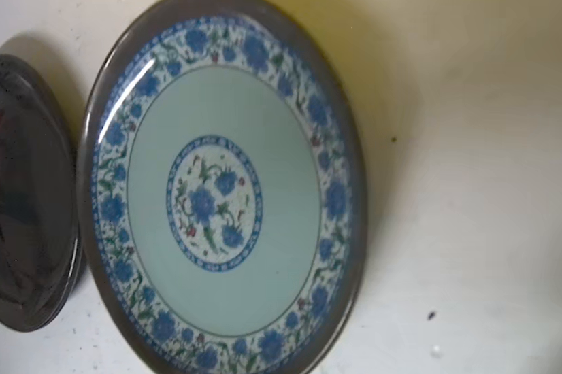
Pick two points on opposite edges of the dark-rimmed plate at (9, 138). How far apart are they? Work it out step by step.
True size ≈ 14.8 cm
Edge pixels: (2, 54), (21, 330)
Apparent size = √((21 - 2)² + (330 - 54)²) = 277 px
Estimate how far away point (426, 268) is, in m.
0.148
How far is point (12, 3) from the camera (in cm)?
27.8
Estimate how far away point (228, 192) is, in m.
0.190
